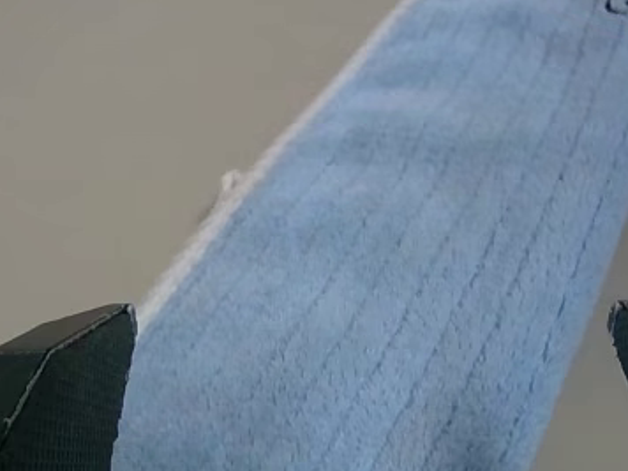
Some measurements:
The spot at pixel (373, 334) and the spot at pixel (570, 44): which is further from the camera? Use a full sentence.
As for the spot at pixel (373, 334) and the spot at pixel (570, 44), the farther away is the spot at pixel (570, 44).
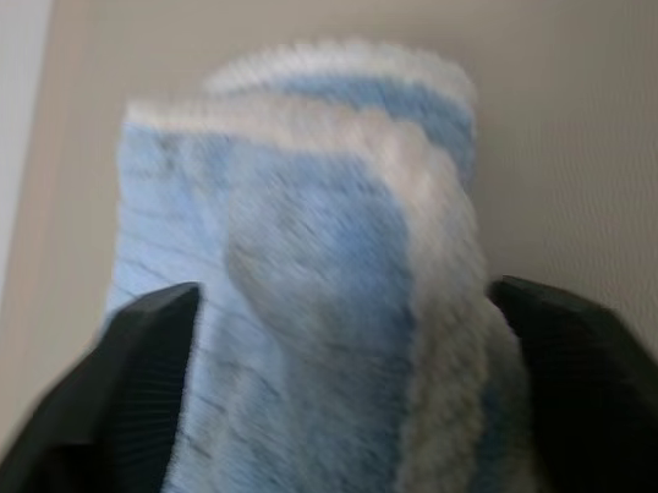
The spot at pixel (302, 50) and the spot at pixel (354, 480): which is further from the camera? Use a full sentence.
As for the spot at pixel (302, 50) and the spot at pixel (354, 480), the farther away is the spot at pixel (302, 50).
